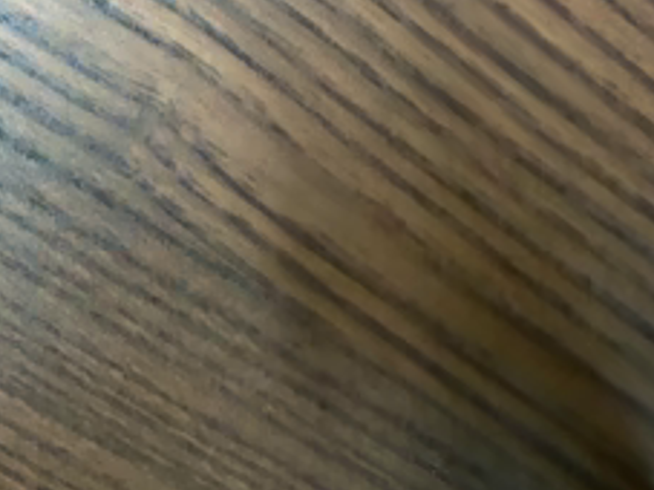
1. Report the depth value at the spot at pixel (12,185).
9.0 cm.
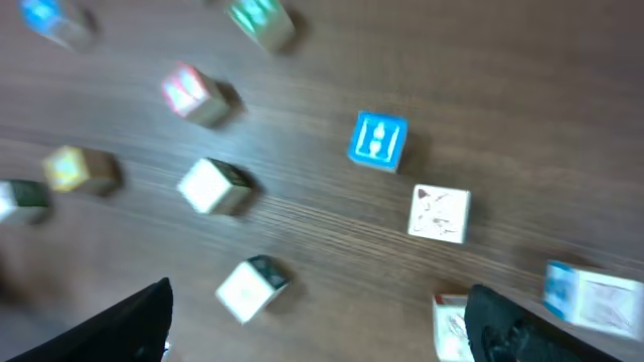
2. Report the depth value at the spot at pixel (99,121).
29.6 cm.
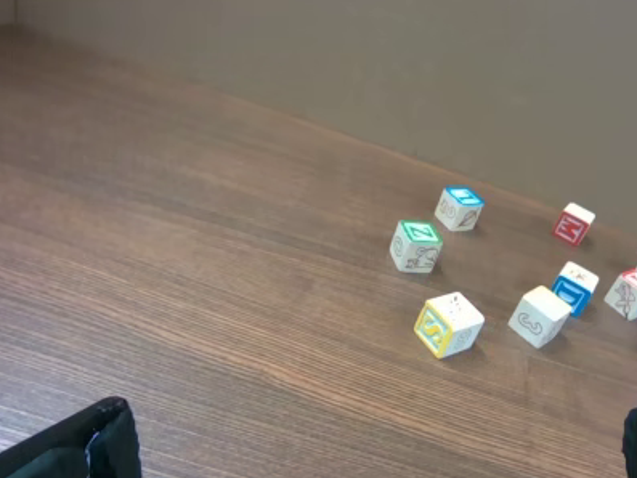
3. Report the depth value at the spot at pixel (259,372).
30.0 cm.
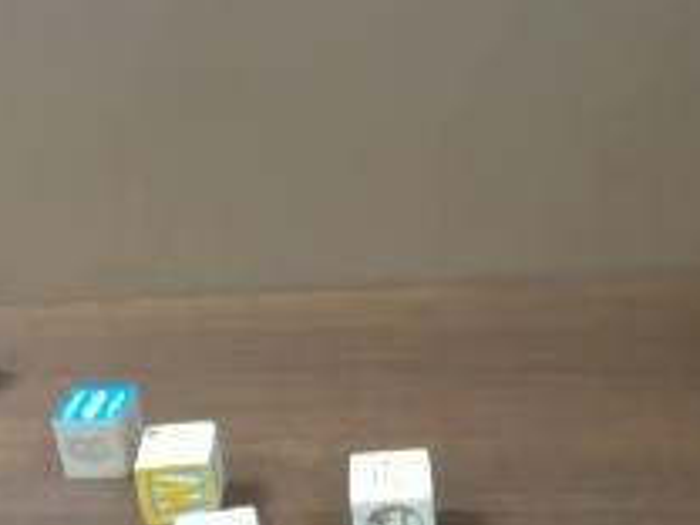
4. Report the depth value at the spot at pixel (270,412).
51.0 cm.
